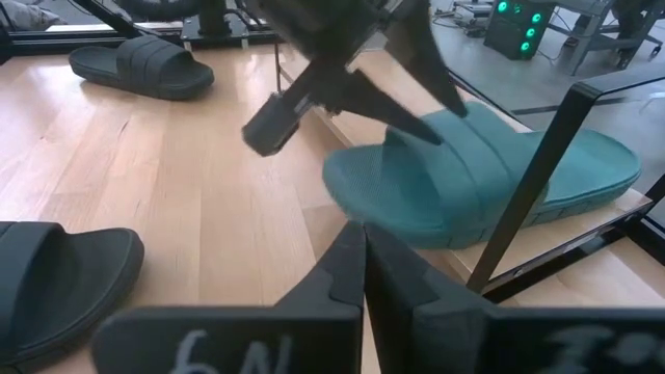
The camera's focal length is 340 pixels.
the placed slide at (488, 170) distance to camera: 8.3 inches.
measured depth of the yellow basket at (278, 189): No yellow basket in view.
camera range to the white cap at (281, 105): Can't see any white cap.
